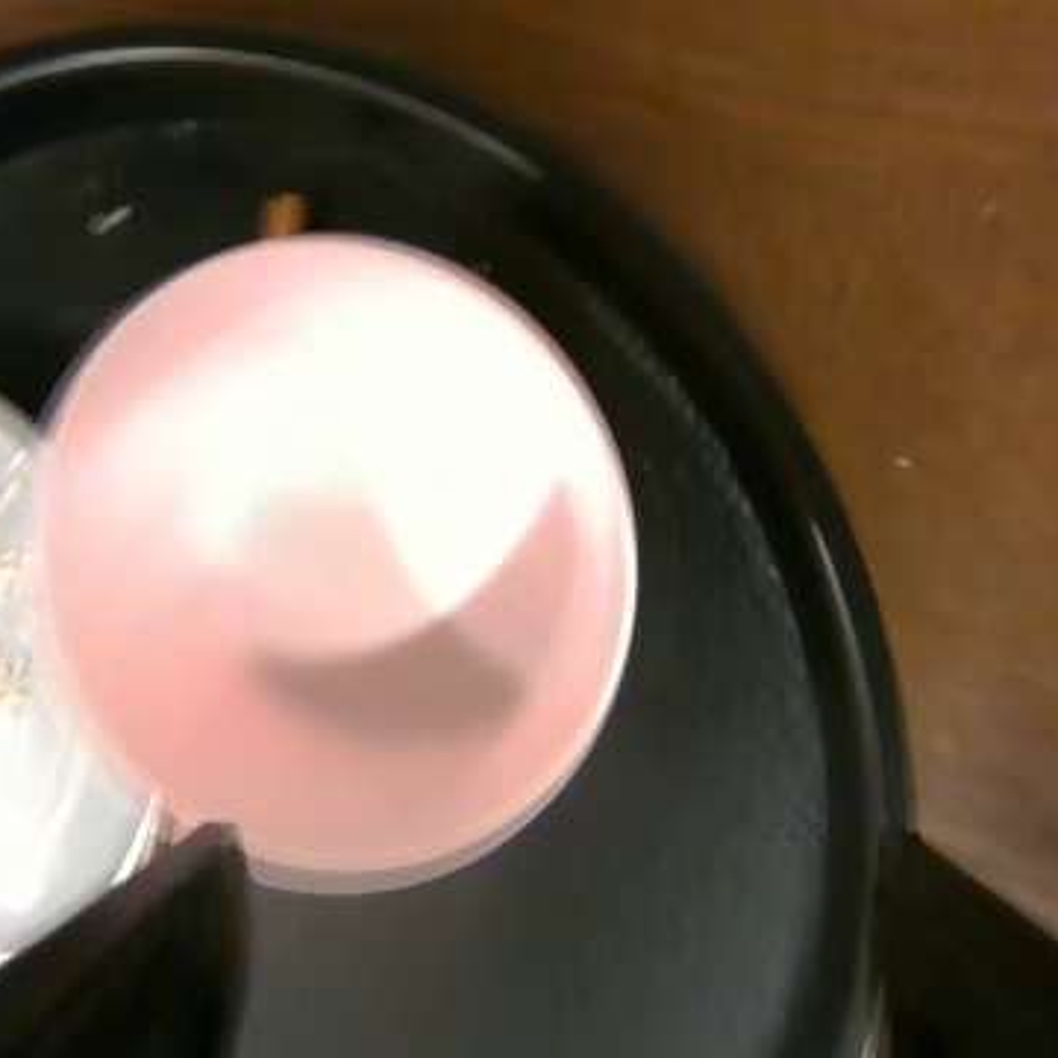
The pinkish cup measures 121 millimetres across.
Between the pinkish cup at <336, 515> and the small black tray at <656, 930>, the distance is 122 millimetres.
